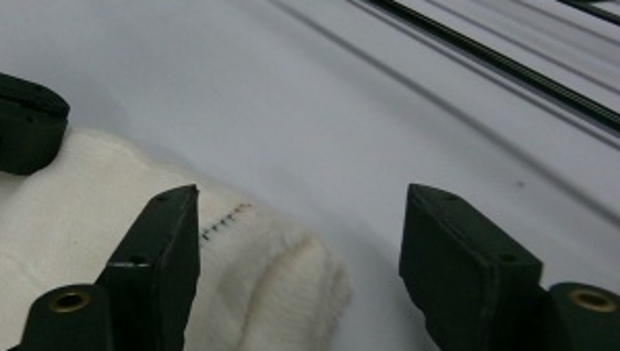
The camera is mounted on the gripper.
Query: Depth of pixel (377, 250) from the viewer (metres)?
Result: Approximately 0.131 metres
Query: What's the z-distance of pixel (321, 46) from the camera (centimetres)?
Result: Approximately 18.2 centimetres
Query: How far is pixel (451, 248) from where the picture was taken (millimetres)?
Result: Approximately 80 millimetres
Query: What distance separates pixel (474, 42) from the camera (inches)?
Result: Approximately 6.5 inches
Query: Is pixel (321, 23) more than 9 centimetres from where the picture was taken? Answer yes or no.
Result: Yes
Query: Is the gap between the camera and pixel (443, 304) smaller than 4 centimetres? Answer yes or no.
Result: No
